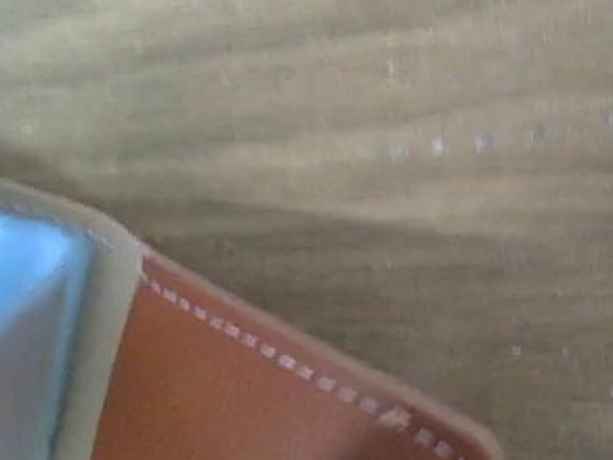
* **the spot at (599, 148) distance from lens:** 10.0 cm
* **the spot at (26, 356) camera range:** 12.3 cm
* **more remote of the spot at (118, 78) and the spot at (429, 425):** the spot at (118, 78)
* **sensor-to-spot at (307, 440) distance:** 10.4 cm
* **measured depth of the spot at (210, 446):** 11.3 cm
